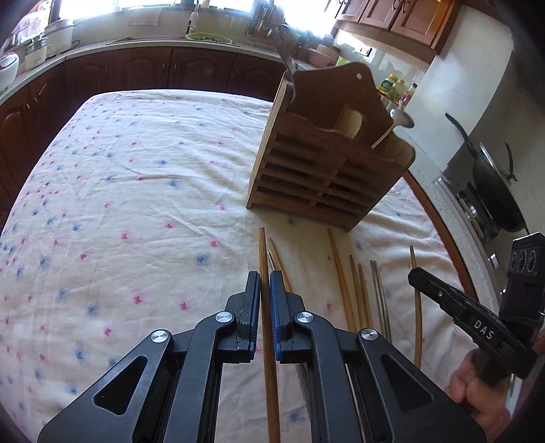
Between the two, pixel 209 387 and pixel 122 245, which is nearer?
pixel 209 387

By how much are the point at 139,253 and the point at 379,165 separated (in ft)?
0.771

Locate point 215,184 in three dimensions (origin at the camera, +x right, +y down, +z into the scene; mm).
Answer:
(-54, -45, 236)

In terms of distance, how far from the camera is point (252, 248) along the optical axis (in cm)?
20.1

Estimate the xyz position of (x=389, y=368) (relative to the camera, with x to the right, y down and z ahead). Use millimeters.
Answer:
(46, 52, 52)

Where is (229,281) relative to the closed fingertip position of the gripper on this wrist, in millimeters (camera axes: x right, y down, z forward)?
(-27, 14, 43)

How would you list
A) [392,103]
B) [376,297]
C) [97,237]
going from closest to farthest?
1. [97,237]
2. [376,297]
3. [392,103]

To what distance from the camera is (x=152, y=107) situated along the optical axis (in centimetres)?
30.7

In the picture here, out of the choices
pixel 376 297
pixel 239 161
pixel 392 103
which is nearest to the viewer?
pixel 376 297

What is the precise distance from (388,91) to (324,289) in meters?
1.265

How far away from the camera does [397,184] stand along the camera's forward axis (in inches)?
16.20

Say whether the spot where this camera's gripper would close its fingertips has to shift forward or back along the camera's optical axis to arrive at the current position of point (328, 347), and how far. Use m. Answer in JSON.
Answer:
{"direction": "back", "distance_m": 0.068}

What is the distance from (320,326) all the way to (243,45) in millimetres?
1449

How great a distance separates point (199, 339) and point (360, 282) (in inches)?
7.94

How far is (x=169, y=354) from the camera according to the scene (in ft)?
0.199

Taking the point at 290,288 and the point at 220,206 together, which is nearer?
the point at 290,288

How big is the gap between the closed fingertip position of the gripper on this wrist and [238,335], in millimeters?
56

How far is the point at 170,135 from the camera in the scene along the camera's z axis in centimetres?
27.0

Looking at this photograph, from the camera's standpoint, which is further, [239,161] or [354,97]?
[239,161]

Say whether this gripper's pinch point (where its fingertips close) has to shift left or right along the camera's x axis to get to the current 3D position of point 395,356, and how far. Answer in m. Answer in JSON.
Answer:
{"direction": "right", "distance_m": 0.048}

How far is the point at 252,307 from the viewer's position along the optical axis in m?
0.091

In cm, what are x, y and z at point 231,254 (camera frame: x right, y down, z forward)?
(-2.8, 2.8, 19.0)

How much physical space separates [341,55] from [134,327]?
205.5cm

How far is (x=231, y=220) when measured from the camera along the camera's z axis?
21.3cm

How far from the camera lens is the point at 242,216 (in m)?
0.220

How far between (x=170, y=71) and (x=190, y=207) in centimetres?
110.9

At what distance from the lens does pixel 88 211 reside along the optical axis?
6.33 inches
